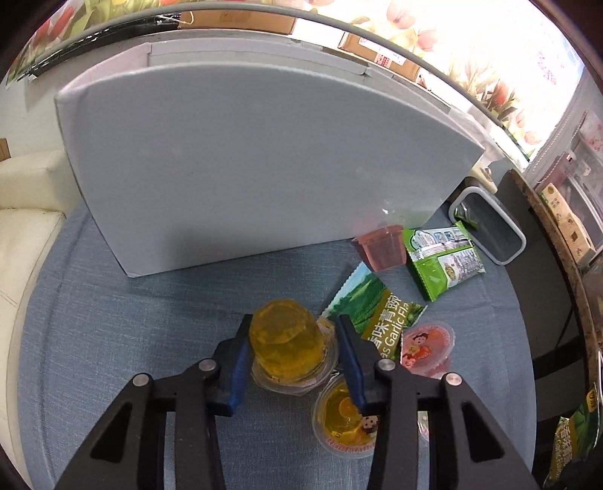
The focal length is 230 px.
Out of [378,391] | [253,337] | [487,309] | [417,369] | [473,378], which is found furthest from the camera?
[487,309]

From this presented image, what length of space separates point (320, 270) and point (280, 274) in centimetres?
3.0

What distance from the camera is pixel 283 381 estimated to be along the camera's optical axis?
0.09 m

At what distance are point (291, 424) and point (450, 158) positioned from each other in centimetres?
20.9

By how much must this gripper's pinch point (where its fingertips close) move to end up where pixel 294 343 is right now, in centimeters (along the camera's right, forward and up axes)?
(-0.2, -3.8, 0.0)

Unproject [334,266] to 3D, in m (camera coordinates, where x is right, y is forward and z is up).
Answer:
(0.027, 0.171, -0.004)

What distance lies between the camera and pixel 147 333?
0.11 m

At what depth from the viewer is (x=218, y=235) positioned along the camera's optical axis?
0.407 feet

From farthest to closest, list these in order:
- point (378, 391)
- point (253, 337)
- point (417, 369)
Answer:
point (417, 369), point (253, 337), point (378, 391)

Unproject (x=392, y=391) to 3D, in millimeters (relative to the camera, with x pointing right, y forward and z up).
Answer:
(30, 62, -42)

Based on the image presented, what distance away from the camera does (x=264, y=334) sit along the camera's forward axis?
0.09 meters

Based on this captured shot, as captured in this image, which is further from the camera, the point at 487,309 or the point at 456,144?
the point at 487,309

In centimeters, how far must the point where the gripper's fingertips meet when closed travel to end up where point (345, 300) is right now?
3.5

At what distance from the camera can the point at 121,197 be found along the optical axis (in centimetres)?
7.5

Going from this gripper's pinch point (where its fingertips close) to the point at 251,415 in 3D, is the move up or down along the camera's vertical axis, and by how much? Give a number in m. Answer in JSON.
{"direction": "down", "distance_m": 0.048}

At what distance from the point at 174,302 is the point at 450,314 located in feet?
0.74

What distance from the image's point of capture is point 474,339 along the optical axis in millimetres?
173

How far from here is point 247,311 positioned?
5.31 inches

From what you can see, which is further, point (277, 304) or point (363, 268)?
point (363, 268)

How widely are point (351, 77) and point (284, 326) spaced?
12.51 inches

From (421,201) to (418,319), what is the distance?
101 millimetres

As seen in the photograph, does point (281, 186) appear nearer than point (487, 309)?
Yes

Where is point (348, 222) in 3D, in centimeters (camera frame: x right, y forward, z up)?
(3.7, 16.5, 2.8)

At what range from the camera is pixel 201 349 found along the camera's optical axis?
0.376 feet

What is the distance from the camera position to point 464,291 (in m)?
0.20

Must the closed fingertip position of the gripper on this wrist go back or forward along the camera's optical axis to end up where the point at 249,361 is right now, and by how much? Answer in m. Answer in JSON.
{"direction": "back", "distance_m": 0.042}

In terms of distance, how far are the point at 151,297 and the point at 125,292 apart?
0.02 meters
